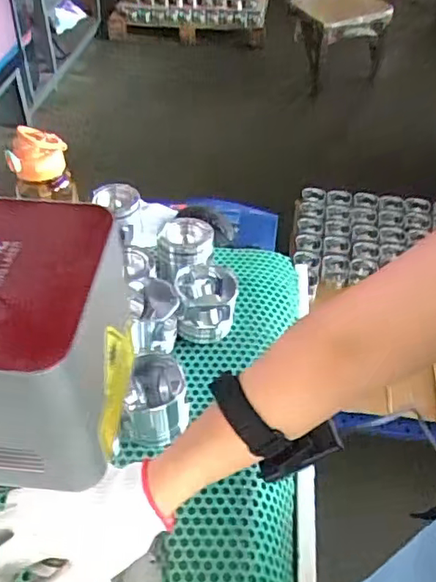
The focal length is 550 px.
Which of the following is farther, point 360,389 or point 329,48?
point 329,48

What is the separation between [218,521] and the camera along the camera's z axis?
0.546 metres

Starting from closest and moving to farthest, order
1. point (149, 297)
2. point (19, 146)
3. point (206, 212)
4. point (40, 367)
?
point (40, 367), point (149, 297), point (19, 146), point (206, 212)

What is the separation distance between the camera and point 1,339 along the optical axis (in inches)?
8.21

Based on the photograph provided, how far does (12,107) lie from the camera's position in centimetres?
233.3

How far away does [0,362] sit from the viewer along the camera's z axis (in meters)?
0.199

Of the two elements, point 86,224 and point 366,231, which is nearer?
point 86,224

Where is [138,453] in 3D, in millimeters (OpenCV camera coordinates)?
(-88, 179, 601)

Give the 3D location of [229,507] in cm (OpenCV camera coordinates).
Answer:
(1.2, 21.8, 55.5)

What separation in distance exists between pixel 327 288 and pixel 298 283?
707 mm

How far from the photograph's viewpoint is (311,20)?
252.5 cm

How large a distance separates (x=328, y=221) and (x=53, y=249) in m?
1.567

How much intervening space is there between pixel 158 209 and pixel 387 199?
107.8cm

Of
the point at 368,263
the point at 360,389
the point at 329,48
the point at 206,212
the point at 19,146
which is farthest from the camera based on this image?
the point at 329,48

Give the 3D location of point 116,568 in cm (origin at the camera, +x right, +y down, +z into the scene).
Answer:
(-7.8, 21.3, 41.9)

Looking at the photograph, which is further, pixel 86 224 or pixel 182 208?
pixel 182 208

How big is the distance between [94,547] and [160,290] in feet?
1.110

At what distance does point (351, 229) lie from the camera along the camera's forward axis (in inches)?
67.33

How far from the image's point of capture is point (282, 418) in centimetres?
40.9

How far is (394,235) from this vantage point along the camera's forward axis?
1.680 m

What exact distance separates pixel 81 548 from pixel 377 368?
0.259 metres

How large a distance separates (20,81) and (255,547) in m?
2.296

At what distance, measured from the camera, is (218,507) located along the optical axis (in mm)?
553
